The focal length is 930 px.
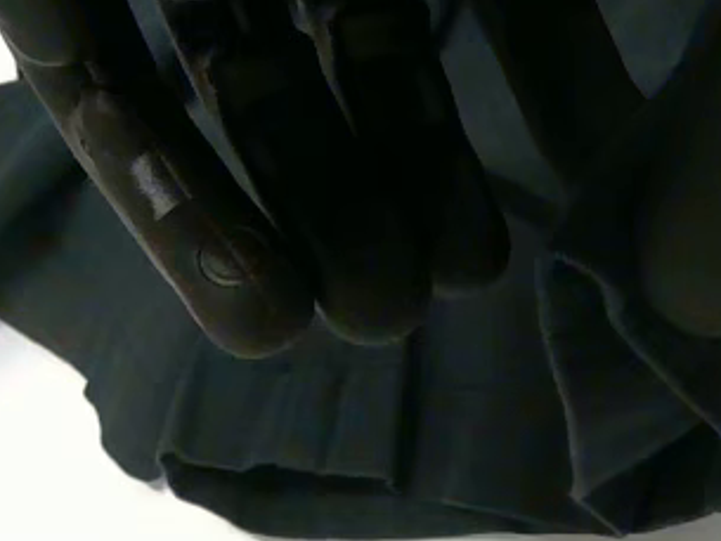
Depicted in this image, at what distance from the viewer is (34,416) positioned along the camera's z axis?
39.4 cm

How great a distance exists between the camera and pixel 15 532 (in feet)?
1.21

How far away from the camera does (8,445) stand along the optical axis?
395mm

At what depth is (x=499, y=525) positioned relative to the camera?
23.4 cm
